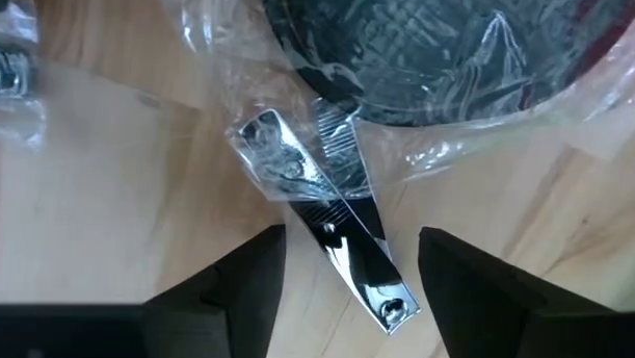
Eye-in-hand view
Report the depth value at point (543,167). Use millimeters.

100mm

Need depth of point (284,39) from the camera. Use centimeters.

7.6cm

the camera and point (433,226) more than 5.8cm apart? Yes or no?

yes

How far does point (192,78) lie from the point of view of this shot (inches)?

3.0in

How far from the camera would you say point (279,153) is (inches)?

3.4in

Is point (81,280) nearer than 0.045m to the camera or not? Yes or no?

no

